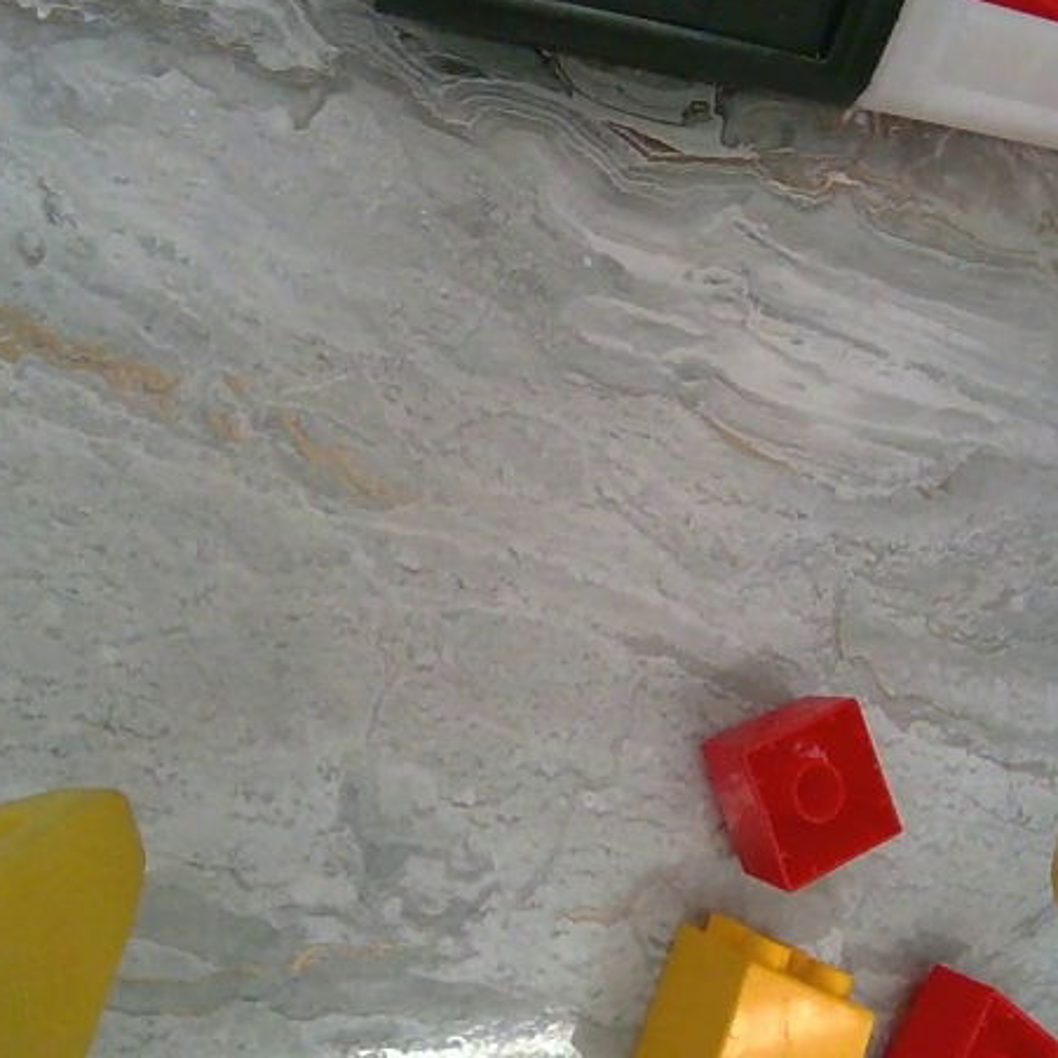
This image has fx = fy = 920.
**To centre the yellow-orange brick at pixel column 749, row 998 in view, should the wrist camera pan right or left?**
right

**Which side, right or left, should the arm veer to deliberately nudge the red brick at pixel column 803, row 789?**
right

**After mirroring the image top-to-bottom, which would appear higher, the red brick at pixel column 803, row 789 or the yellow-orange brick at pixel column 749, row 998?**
the yellow-orange brick

